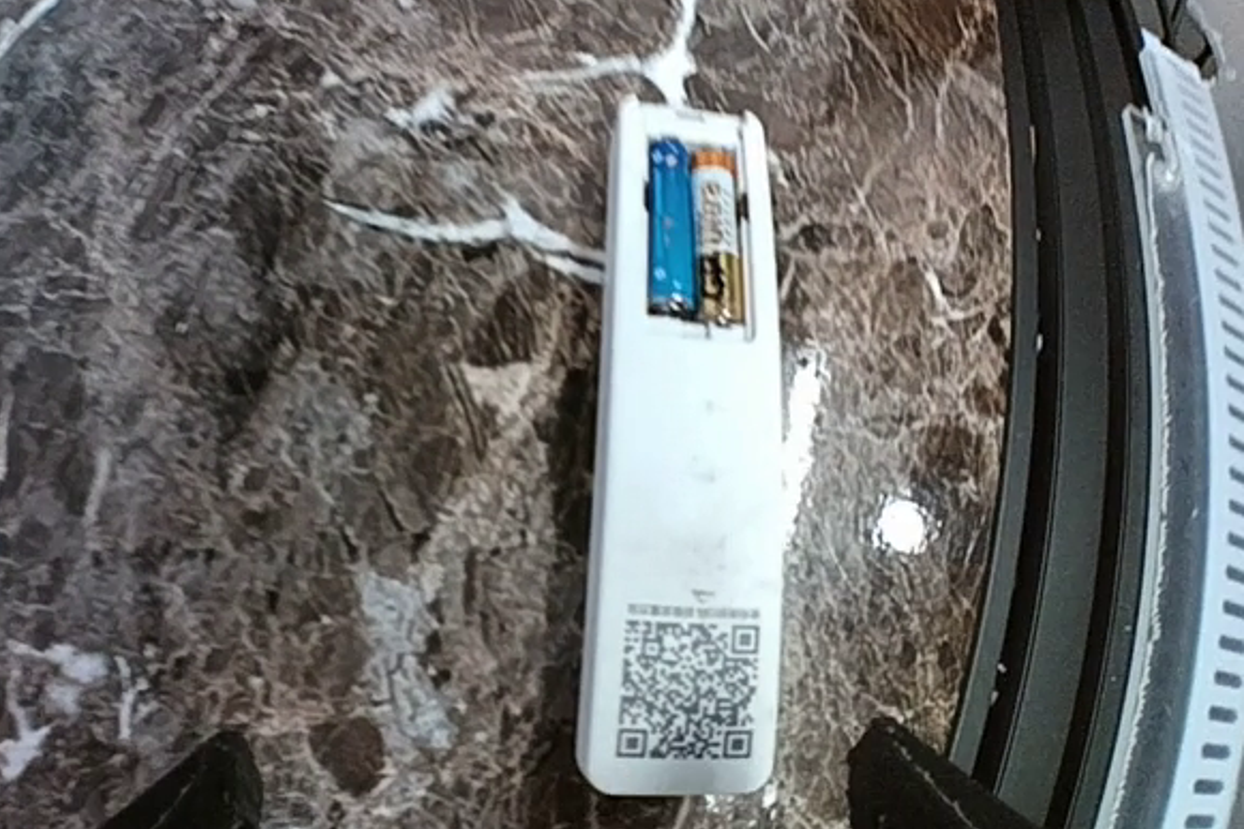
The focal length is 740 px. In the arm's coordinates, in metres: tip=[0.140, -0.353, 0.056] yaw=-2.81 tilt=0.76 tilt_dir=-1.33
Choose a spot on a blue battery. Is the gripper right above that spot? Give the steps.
Blue battery: at (671, 174)
Spot straight below the gripper: (537, 732)
Offset right in the picture ≈ 0.030 m
Offset up in the picture ≈ 0.117 m
Picture right, in the arm's axes = (cos(yaw), sin(yaw)) = (cos(-2.81), sin(-2.81)) = (-0.946, -0.326)
Picture up, in the arm's axes = (-sin(yaw), cos(yaw)) = (0.326, -0.946)
Move = offset right × picture right + offset up × picture up = 0.030 × (-0.946, -0.326) + 0.117 × (0.326, -0.946) = (0.010, -0.120) m
Goal = tip + move = (0.140, -0.353) + (0.010, -0.120) = (0.150, -0.473) m
Distance to move = √(0.010² + (-0.120)²) = 0.120 m
Lined up (within 0.02 m)? 0.120 ≥ 0.02, so no
